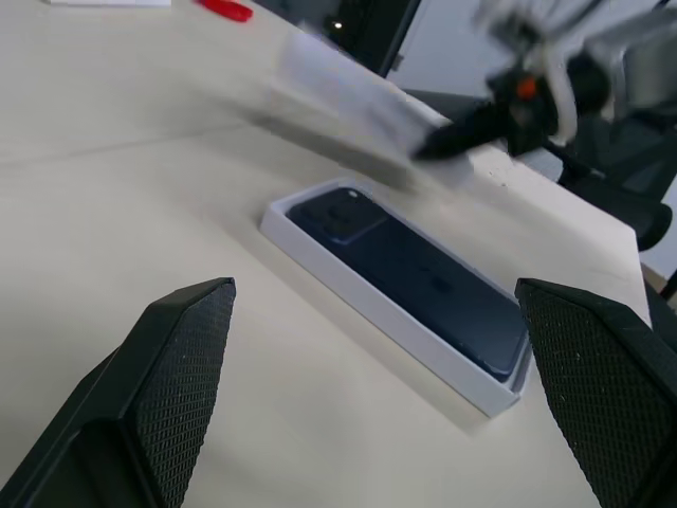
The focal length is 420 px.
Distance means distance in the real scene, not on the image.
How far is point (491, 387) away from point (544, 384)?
0.393ft

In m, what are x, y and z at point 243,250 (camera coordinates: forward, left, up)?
(0.237, 0.056, 0.004)

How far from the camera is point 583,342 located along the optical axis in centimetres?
7.5

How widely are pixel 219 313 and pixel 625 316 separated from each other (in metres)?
0.08

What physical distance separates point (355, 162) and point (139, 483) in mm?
357

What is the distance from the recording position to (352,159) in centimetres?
39.4

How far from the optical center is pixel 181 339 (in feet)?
0.23

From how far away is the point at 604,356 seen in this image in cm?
6.9

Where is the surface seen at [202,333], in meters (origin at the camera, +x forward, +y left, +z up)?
(0.080, 0.027, -0.015)

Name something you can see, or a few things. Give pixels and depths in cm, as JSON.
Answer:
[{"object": "white rectangular cardboard box", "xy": [366, 301], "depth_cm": 22.4}]

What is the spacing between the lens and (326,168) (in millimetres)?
359

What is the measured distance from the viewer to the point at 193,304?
0.08 metres

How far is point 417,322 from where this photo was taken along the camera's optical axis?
21.1 centimetres

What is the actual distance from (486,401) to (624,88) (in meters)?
0.25

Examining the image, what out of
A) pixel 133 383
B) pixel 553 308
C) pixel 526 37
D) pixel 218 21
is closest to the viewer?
pixel 133 383

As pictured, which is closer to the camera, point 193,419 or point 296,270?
point 193,419

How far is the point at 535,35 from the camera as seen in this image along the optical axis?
0.929ft

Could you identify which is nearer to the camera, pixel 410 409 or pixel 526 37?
pixel 410 409
